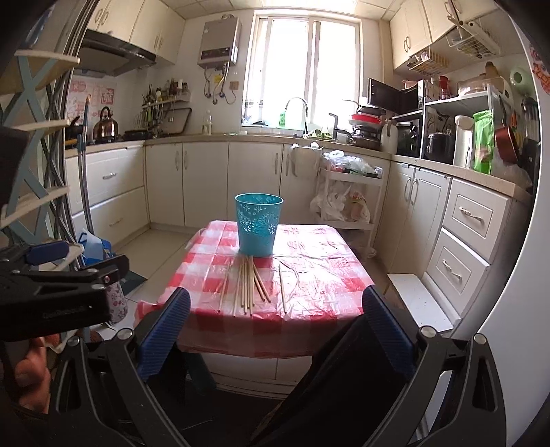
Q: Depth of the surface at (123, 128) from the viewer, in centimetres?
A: 154.4 cm.
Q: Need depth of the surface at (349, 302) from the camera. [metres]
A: 0.433 m.
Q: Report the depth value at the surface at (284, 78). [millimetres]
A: 1674 mm.
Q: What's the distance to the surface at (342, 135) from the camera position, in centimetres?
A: 165.5 cm.
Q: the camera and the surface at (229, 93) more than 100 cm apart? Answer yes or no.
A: Yes.
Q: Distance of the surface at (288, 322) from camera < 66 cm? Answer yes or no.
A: Yes.
